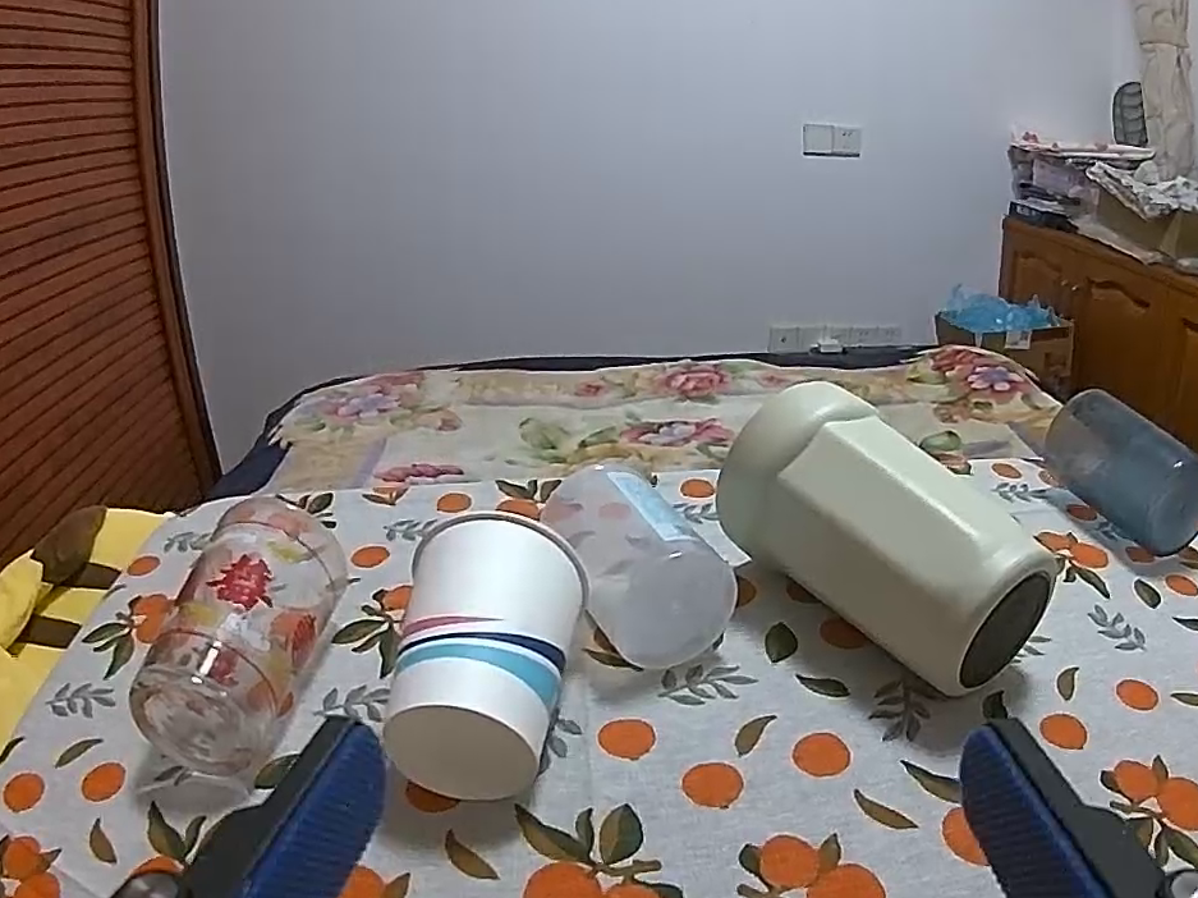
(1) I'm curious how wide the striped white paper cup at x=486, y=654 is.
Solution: about 5.6 centimetres
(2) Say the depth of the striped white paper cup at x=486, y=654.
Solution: about 23.5 centimetres
